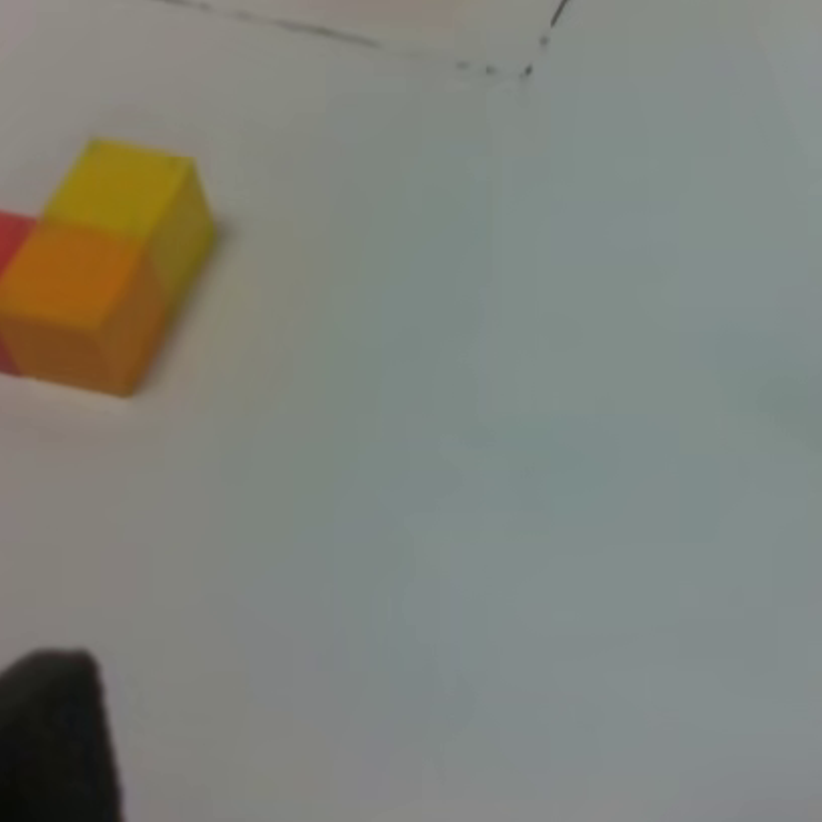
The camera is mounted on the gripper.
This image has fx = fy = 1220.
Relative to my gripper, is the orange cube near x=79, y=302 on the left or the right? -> left
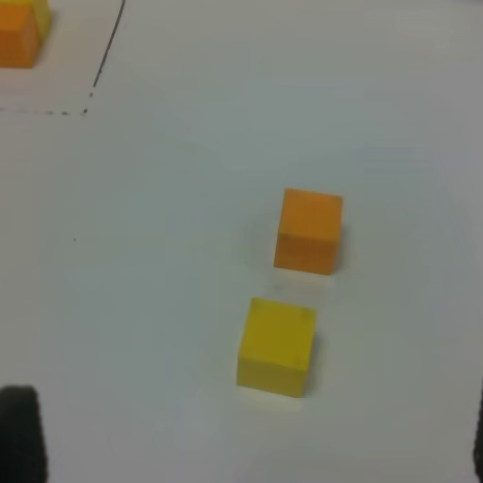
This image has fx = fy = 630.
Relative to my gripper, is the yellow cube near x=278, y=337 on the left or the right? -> right
